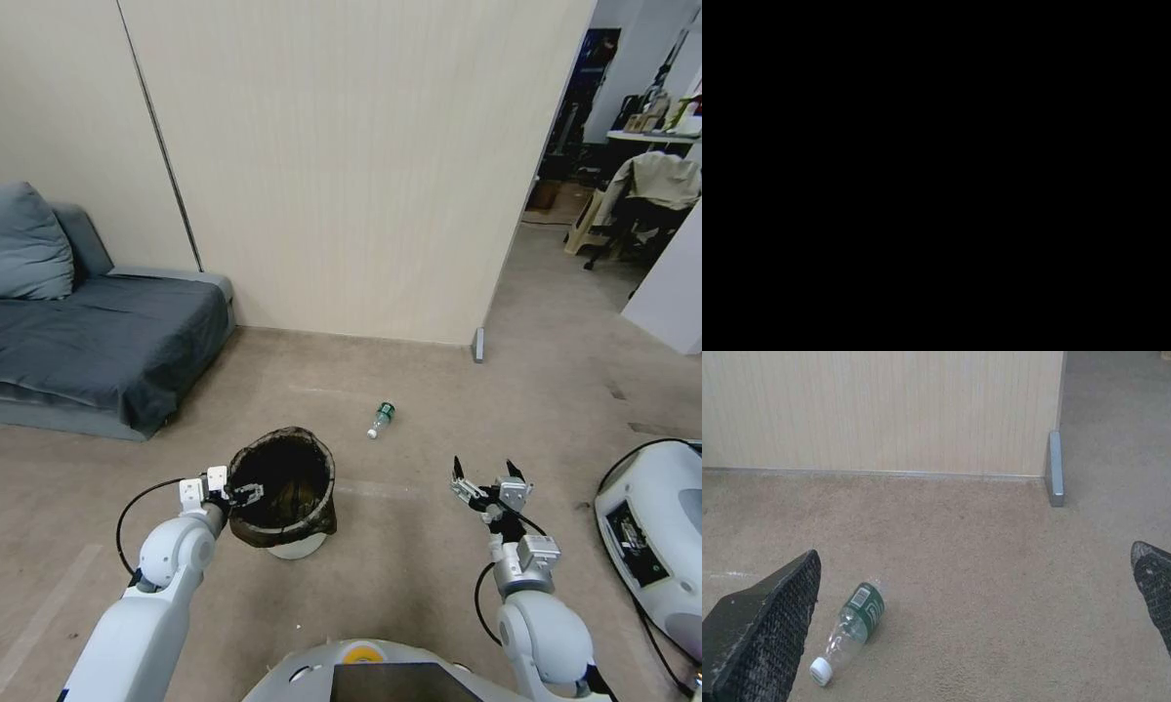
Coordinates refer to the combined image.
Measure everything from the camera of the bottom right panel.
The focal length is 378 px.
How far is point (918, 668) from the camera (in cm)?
59.0
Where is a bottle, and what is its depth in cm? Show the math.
Location: (853, 631)
Edges: (834, 627), (863, 644)
Span in the image = √((863 - 834)² + (644 - 627)²) = 34 px
Actual span ≈ 5.3 cm
Depth = focal length · actual span / span in the image = 378 · 5.3 / 34 = 58.9 cm
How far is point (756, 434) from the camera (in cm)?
111.0
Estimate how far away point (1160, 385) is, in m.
1.79
